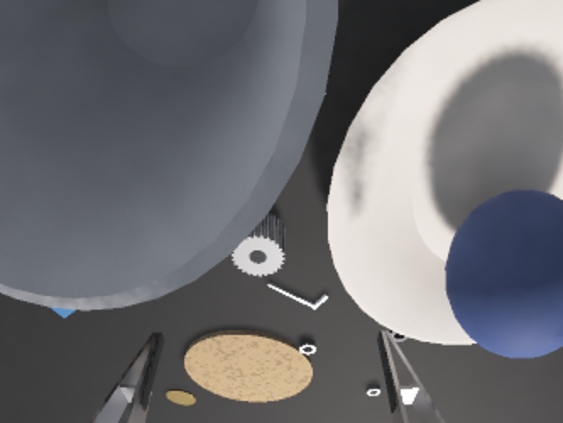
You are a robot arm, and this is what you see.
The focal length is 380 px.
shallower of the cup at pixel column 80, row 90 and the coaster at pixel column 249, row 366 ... cup
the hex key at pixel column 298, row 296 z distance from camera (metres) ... 0.20
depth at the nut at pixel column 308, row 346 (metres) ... 0.23
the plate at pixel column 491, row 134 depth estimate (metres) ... 0.14
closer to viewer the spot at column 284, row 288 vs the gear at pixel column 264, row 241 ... gear at pixel column 264, row 241
